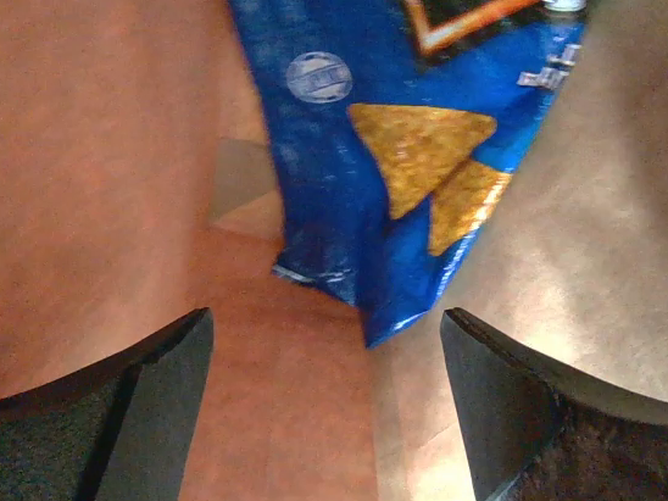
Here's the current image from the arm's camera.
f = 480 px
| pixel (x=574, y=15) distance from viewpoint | 16.4 cm |
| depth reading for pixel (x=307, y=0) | 19.5 cm |
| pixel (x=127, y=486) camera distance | 8.8 cm |
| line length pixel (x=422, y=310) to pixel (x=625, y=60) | 13.2 cm |
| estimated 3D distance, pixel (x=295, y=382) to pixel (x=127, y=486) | 17.0 cm |
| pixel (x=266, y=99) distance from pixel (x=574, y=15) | 13.9 cm |
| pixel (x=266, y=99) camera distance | 24.0 cm |
